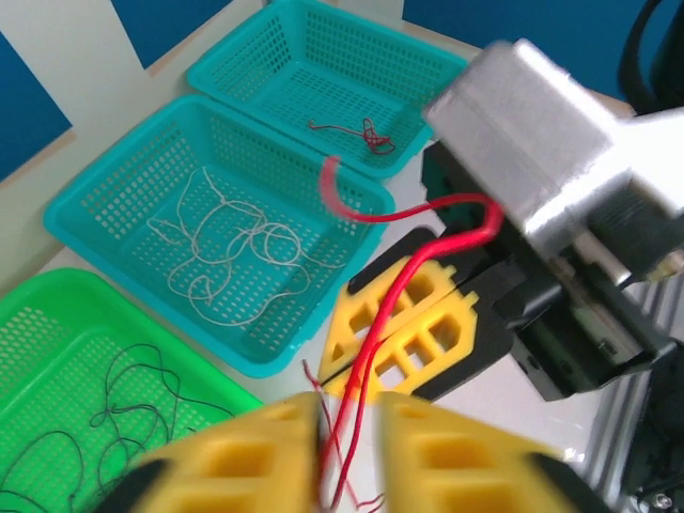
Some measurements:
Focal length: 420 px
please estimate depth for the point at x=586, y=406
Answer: Depth: 48.2 cm.
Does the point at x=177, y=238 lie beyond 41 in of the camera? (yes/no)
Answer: no
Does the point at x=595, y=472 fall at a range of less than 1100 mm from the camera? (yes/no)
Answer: yes
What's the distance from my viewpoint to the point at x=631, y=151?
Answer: Looks like 8.2 cm.
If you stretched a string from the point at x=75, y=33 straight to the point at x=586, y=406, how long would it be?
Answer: They're about 72.5 cm apart.
